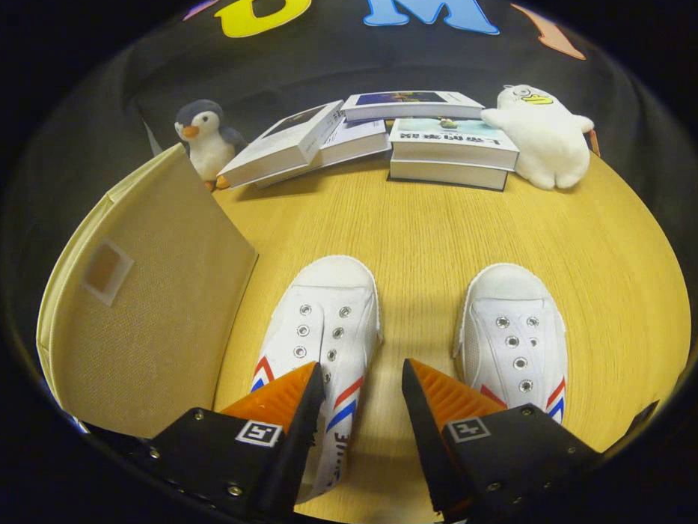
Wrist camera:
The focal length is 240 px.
How much distance separates the camera from the penguin plush at [206, 140]? Roughly is fine. 0.35 meters
I want the depth gap: how far behind the beige fabric storage box at [152, 297] is the white duck plush at [545, 136]? Roughly is fine. 0.06 meters
What is the depth value of point [185, 406]? Roughly is fine. 0.15 meters
